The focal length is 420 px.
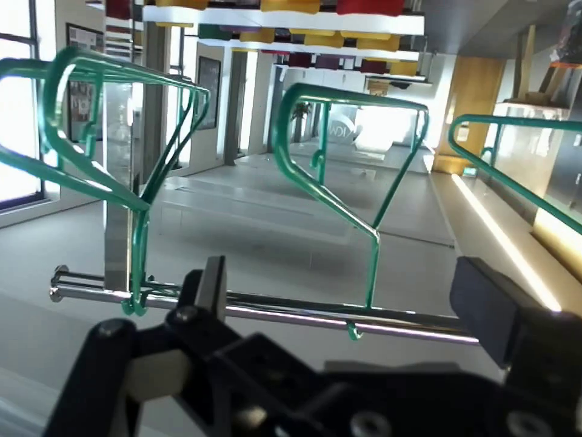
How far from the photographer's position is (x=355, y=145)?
25.133 feet

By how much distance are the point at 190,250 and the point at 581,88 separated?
4907mm

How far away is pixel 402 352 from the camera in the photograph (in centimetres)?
273.5

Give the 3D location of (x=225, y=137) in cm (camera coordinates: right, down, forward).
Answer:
(-129.0, -157.6, 798.9)

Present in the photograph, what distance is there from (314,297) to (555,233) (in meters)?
3.334

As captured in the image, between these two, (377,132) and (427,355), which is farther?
(377,132)

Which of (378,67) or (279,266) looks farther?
(378,67)

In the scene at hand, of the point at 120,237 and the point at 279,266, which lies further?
the point at 279,266

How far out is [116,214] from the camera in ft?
1.222

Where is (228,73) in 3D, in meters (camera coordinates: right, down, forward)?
(-1.175, -2.724, 7.702)

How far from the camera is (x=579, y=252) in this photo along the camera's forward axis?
4.384 m

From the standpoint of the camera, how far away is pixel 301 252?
4.293m

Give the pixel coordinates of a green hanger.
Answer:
(371, 267)

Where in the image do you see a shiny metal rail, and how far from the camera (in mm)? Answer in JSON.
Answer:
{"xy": [298, 312], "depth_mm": 416}

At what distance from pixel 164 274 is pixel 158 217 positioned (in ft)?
5.172

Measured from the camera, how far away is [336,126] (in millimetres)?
7603

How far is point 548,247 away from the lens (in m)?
5.144

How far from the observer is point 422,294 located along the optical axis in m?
3.649

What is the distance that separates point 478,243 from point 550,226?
895 mm
